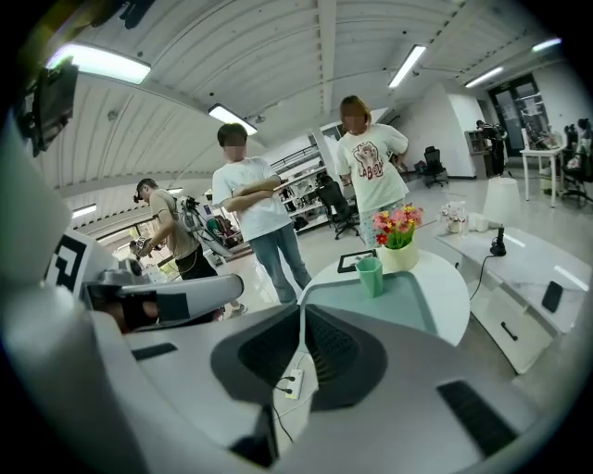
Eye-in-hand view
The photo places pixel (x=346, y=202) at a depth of 2.18 m.
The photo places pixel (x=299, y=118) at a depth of 2.88 m.
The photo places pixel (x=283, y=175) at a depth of 3.76 m.
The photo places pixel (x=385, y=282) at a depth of 0.35 m.
